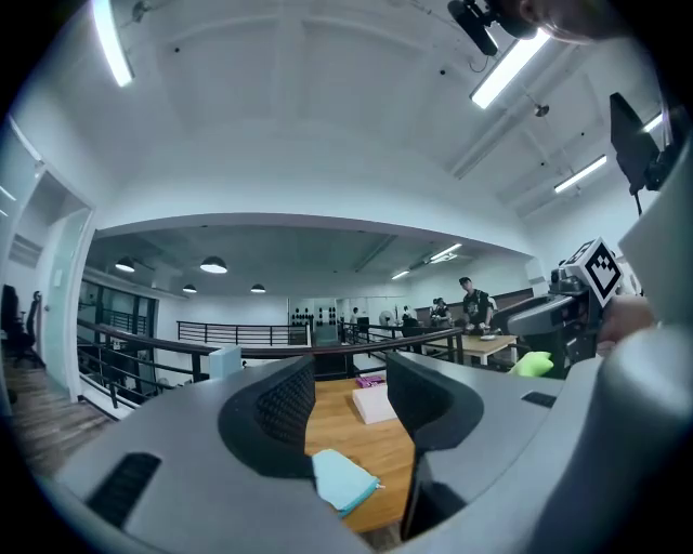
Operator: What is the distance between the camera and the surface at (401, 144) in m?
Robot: 2.02
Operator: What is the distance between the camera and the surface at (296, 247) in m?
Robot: 4.69
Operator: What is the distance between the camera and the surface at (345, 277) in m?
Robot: 6.66
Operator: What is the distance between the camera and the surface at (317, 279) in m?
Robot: 6.41
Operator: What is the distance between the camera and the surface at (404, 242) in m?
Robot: 4.77
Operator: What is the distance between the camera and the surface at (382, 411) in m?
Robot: 0.57
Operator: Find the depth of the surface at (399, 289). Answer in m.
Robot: 6.72
